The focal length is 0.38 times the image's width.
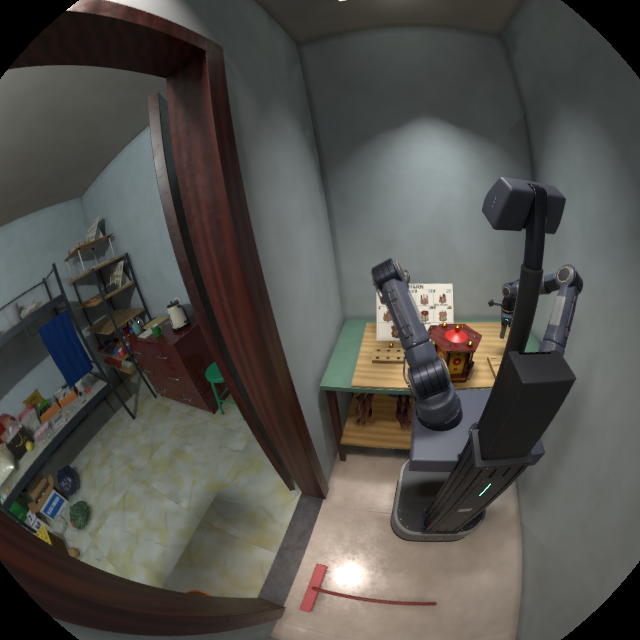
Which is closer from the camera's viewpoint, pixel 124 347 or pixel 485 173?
pixel 485 173

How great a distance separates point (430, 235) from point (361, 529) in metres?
1.677

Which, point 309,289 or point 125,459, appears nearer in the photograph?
point 309,289

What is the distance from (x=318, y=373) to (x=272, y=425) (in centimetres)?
34.6

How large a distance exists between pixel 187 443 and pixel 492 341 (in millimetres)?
2334

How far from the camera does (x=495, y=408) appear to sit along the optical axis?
39.3 centimetres

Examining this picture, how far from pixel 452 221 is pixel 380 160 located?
50.0 cm

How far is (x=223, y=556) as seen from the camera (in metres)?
0.839

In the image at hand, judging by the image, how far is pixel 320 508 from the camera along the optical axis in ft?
3.719

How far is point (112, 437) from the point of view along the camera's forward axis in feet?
5.456

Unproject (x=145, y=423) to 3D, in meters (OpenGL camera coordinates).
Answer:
(-1.792, -1.063, -1.867)

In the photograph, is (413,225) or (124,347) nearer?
(413,225)

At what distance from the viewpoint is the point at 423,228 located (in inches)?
45.58

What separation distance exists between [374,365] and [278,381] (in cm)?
54.5

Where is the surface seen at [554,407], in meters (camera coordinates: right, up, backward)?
(0.450, -0.168, -0.284)

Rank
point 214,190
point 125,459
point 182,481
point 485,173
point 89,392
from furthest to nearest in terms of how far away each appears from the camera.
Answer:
1. point 89,392
2. point 125,459
3. point 182,481
4. point 485,173
5. point 214,190

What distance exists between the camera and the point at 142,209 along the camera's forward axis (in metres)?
1.589

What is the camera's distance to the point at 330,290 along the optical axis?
4.287 feet

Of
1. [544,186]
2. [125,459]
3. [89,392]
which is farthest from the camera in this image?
[89,392]

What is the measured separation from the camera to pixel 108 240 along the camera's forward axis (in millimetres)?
1916

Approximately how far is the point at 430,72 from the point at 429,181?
2.195 ft

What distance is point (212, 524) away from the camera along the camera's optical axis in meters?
1.035

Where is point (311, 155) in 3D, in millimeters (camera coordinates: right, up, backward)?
(-43, 825, -1018)
